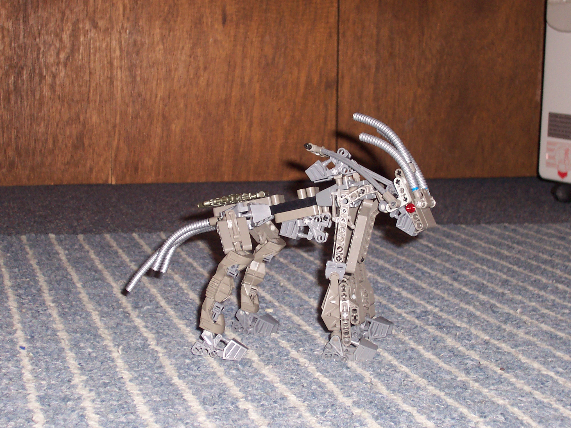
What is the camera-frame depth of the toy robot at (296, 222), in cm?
98.5
